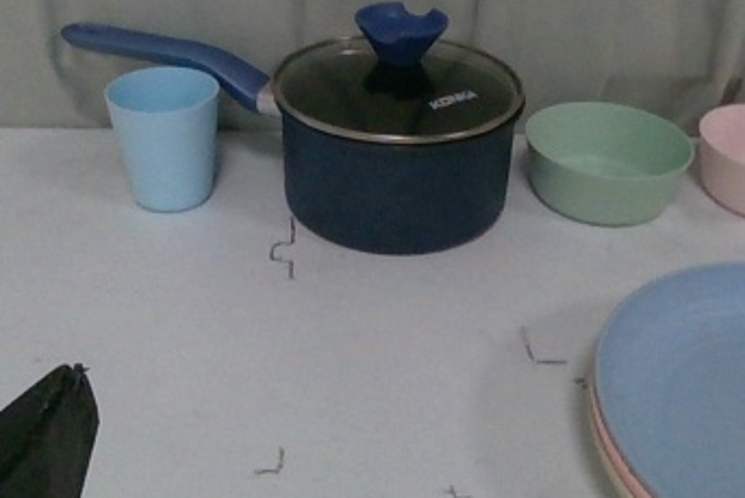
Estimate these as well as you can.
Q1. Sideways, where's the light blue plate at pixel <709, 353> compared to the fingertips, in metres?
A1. Right 0.189 m.

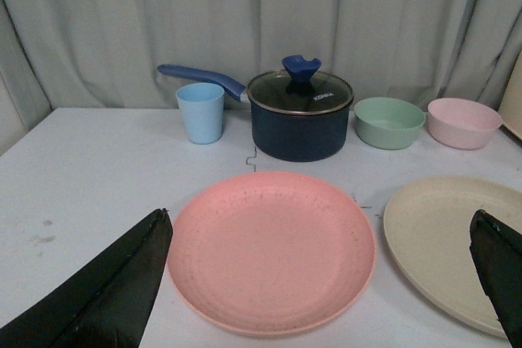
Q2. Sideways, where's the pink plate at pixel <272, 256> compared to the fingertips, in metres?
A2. Left 0.016 m.

